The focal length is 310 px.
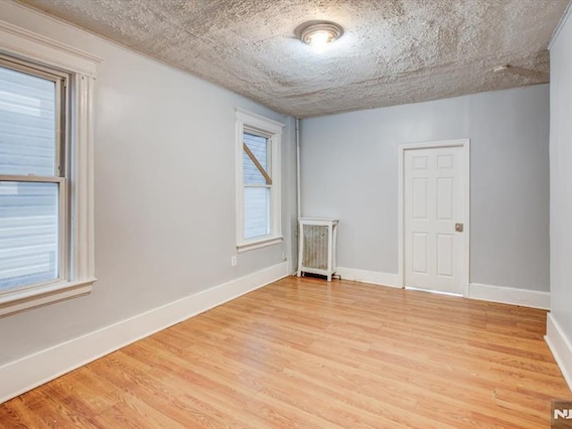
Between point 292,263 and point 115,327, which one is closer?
point 115,327

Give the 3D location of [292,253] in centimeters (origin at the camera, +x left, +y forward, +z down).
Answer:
(-11, 501, 63)

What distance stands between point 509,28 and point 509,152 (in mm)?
1744

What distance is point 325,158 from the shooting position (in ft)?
15.9

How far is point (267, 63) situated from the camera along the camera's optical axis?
2.95m

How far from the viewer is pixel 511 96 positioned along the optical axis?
3550 millimetres

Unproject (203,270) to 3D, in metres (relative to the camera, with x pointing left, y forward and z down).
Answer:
(0.91, 3.45, 0.62)

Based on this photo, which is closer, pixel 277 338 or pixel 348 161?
pixel 277 338

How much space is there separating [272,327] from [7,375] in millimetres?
1909

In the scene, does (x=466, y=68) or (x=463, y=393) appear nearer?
(x=463, y=393)

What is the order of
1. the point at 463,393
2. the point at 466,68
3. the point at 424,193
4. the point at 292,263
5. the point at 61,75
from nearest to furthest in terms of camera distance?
the point at 463,393 → the point at 61,75 → the point at 466,68 → the point at 424,193 → the point at 292,263

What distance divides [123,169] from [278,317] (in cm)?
204

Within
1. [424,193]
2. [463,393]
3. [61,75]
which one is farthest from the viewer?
[424,193]

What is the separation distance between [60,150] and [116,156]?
38cm

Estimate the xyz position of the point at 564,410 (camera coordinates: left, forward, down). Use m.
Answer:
(-1.62, 1.76, 1.14)

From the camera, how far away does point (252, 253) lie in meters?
4.17

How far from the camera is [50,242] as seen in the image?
2291 mm

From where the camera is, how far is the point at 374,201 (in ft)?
14.6

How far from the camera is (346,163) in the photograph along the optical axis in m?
4.66

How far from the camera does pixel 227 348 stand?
2.58m

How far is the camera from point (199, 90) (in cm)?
334

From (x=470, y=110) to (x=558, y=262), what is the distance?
2230 mm

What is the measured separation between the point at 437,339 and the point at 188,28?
3254mm
